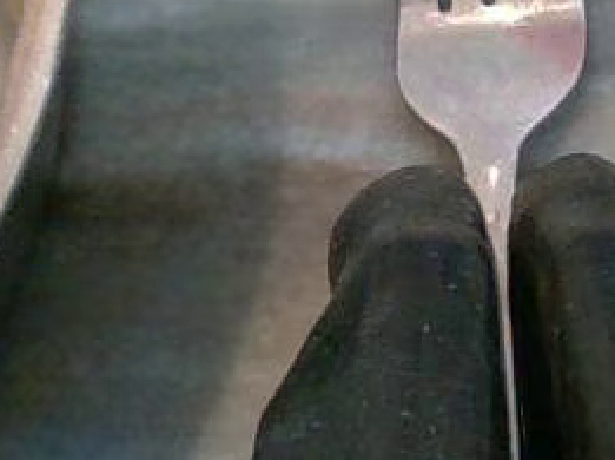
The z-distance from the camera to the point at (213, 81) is 12.6 cm.
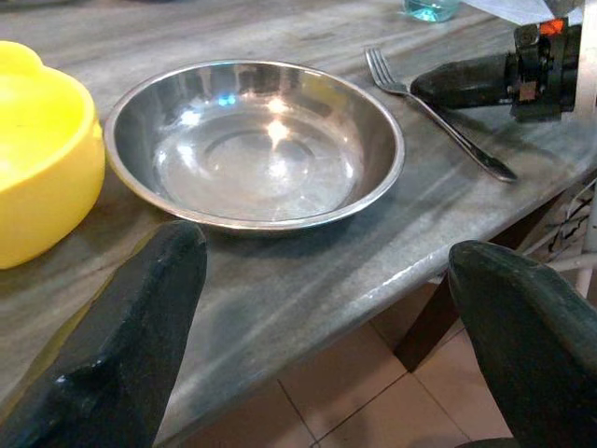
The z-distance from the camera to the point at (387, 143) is 22.7 cm.
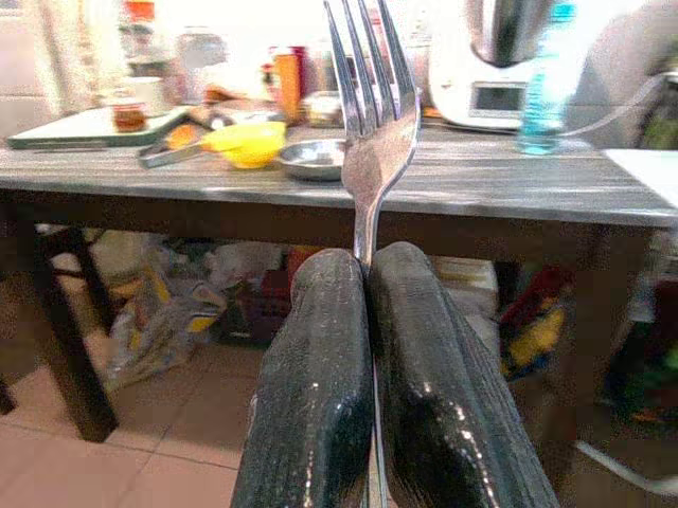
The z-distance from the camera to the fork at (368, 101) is 12.7 cm.
